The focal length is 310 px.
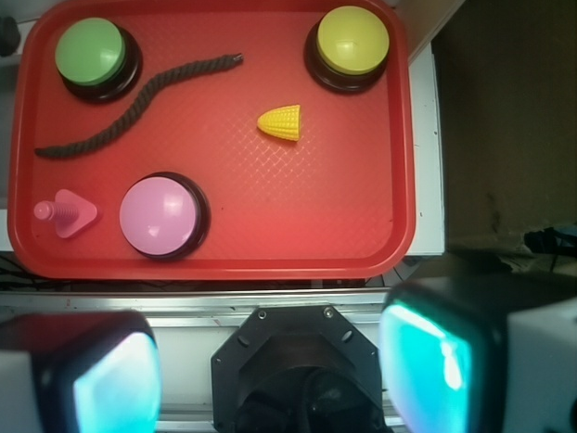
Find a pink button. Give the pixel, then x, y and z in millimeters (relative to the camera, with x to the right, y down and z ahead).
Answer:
(162,216), at (-110, 0, 262)

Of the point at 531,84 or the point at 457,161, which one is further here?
the point at 457,161

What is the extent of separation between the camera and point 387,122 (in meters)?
0.322

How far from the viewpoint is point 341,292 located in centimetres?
30.1

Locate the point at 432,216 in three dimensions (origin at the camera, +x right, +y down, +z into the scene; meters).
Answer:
(0.153, 0.000, 0.329)

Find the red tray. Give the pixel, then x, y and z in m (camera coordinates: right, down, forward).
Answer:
(360,227), at (0.073, 0.011, 0.313)

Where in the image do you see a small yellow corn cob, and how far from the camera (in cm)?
(281, 122), 29.0 cm

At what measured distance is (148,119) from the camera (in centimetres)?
30.2

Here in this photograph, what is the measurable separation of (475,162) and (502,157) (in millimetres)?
27

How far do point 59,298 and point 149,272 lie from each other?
0.109 m

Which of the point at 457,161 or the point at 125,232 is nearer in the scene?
the point at 125,232

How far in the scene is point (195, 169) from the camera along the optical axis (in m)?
0.302

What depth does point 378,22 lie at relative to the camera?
29.4 centimetres

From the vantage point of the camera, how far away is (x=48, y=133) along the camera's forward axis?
0.959ft

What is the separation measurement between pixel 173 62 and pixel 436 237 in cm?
33.2

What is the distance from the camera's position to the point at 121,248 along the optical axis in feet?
0.953

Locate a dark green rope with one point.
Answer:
[138,106]

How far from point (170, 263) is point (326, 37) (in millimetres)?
264

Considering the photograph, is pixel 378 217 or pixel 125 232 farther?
pixel 378 217

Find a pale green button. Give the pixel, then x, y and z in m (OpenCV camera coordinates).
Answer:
[94,55], at (-0.183, -0.153, 0.268)

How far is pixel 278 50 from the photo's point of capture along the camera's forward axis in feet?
1.046

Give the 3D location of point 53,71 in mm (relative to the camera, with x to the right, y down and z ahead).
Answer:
(-251, -156, 296)

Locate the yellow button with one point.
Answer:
(352, 43)
